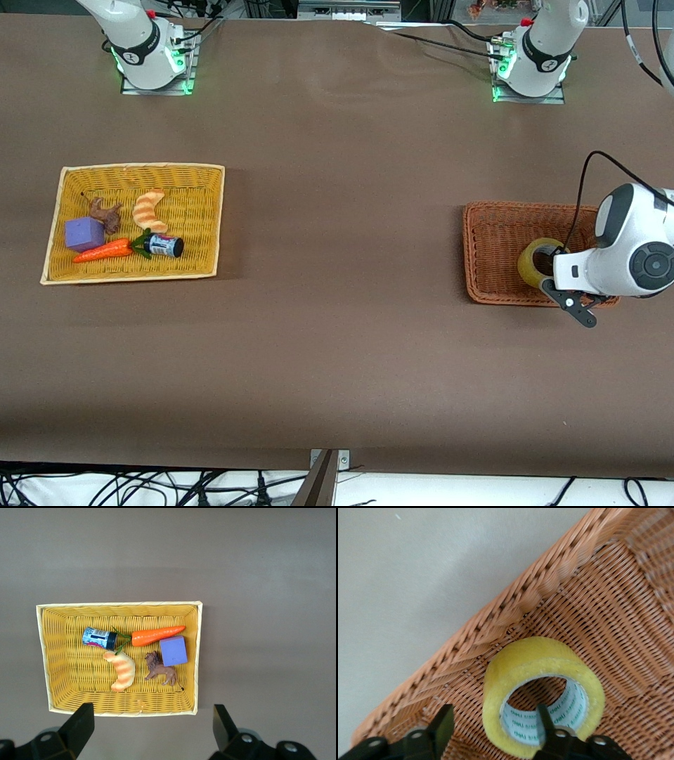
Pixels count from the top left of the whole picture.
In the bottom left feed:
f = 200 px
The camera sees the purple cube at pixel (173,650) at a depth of 496 mm.
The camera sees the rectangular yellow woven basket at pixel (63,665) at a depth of 554 mm.
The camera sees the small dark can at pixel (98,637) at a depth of 502 mm.
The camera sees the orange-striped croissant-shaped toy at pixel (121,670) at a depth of 526 mm.
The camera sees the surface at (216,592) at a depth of 533 mm.
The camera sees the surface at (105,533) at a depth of 505 mm.
